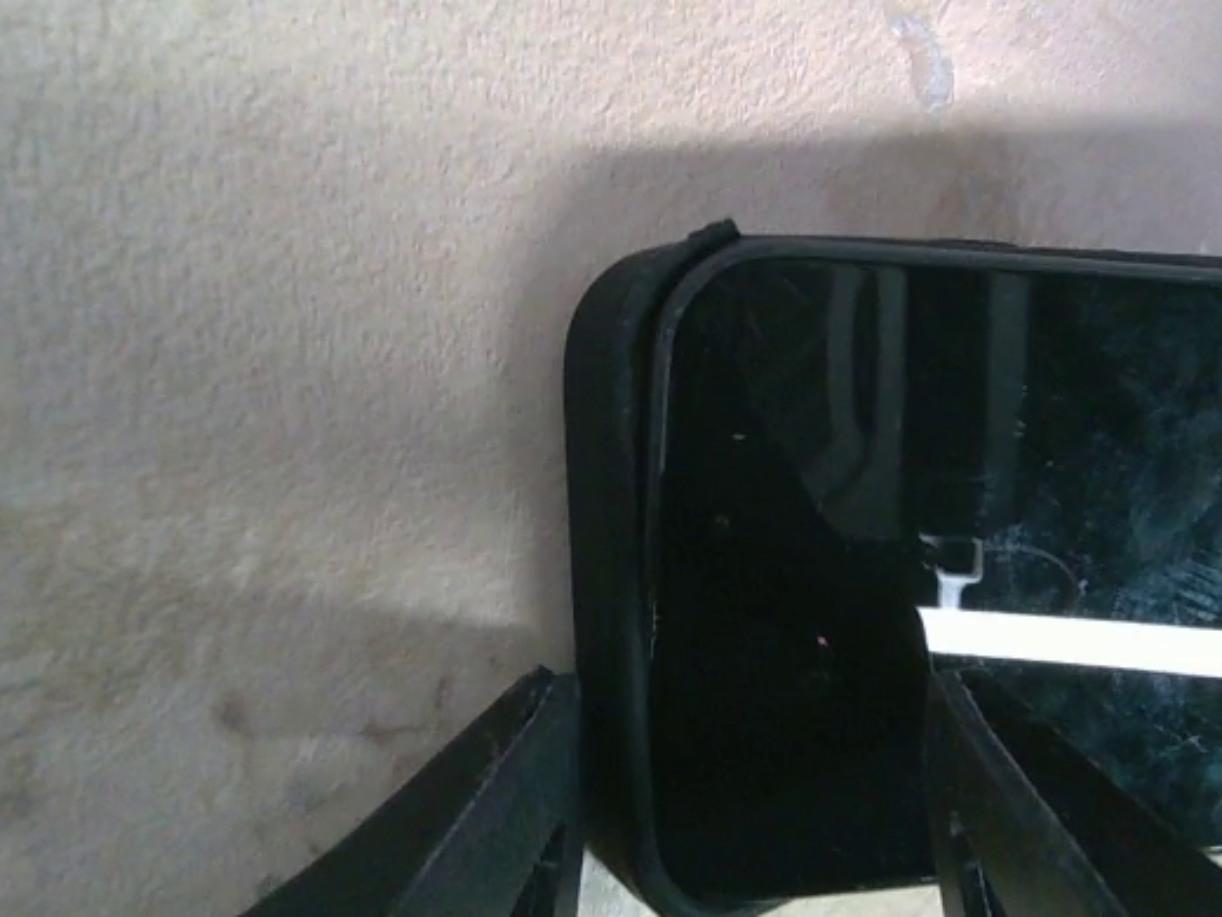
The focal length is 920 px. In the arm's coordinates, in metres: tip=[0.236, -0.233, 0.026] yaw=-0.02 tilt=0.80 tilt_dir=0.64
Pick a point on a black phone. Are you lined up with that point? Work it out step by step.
Black phone: pixel (826, 424)
Where the gripper would land if lowered straight down: (756, 723)
Error right in the image ≈ 0.005 m
Error up in the image ≈ 0.030 m
Image right, in the arm's axes = (cos(yaw), sin(yaw)) = (cos(-0.02), sin(-0.02)) = (1.000, -0.020)
Image up, in the arm's axes = (-sin(yaw), cos(yaw)) = (0.020, 1.000)
Move = error right · image right + error up · image up = 0.005 · (1.000, -0.020) + 0.030 · (0.020, 1.000) = (0.006, 0.030) m
New position = tip + move = (0.236, -0.233) + (0.006, 0.030) = (0.242, -0.203) m
Length of the move = √(0.006² + 0.030²) = 0.031 m
Lined up (within 0.02 m)? 0.031 ≥ 0.02, so no
